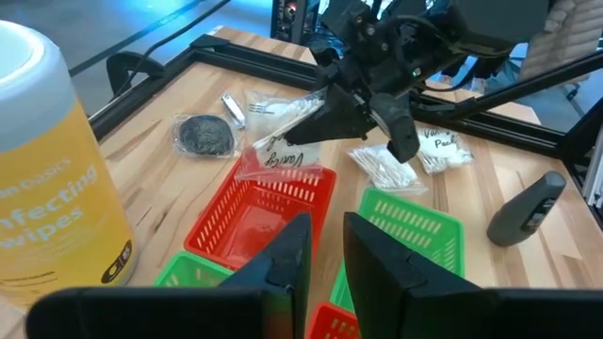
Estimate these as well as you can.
- Estimate where the white packet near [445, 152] is relative to the camera in 3D, returning x, y, z in cm with axes x right, y down, z forward.
= [21.9, -3.1, 47.0]
- Relative to the gripper's fingertips, what are the x, y and z of the dark grey roll-on bottle? Camera axes x right, y down, z forward; units cm.
= [24.2, 3.2, 24.2]
